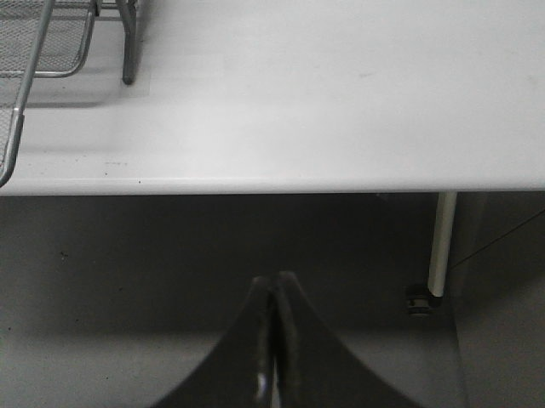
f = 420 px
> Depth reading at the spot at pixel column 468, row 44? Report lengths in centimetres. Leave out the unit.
45.1
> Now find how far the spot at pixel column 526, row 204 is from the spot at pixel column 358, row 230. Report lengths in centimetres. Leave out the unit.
54.2
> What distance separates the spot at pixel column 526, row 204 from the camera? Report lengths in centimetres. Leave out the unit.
63.5
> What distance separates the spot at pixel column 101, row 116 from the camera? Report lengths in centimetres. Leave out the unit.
41.2
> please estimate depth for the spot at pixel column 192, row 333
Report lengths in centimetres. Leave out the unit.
104.6
